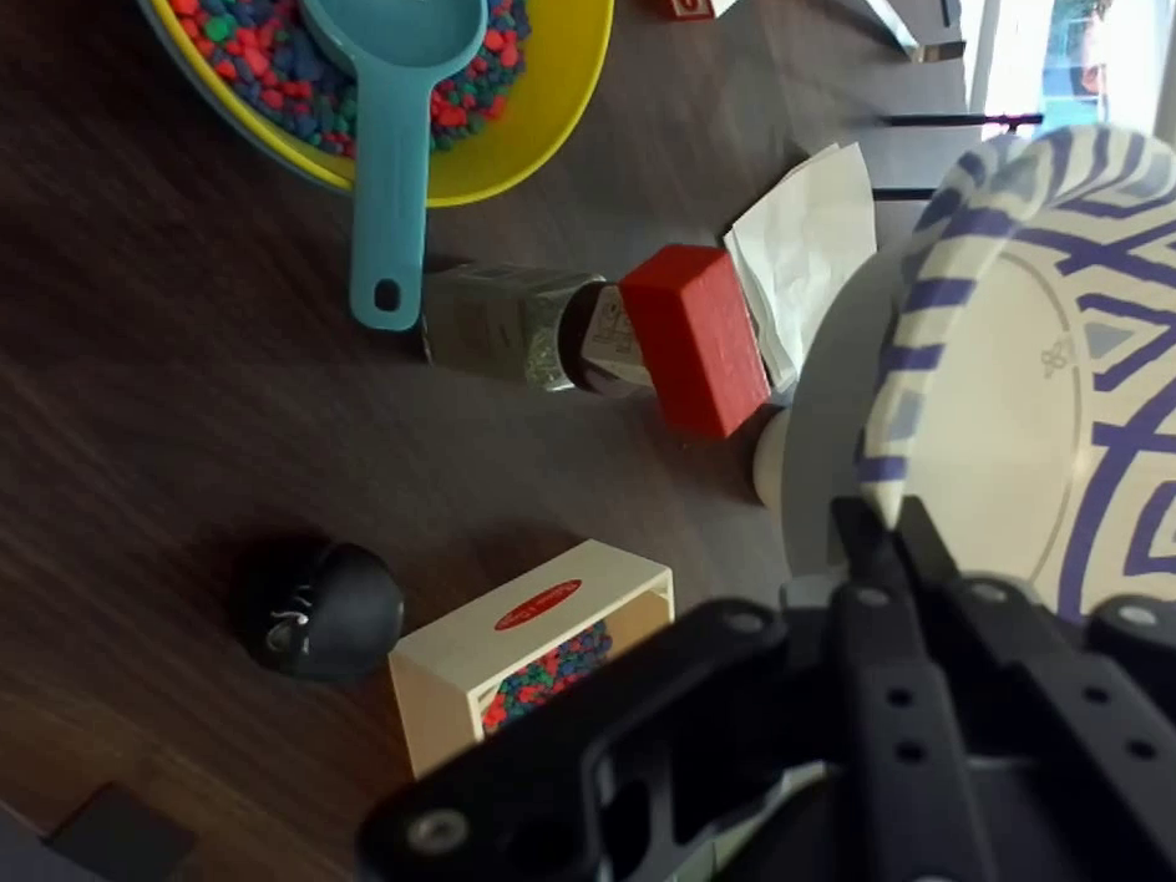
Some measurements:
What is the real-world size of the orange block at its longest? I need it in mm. Roughly 67 millimetres.
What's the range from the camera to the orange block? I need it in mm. Roughly 288 millimetres.
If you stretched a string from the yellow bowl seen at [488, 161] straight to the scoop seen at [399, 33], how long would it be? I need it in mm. Roughly 52 millimetres.
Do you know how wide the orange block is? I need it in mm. Roughly 39 millimetres.
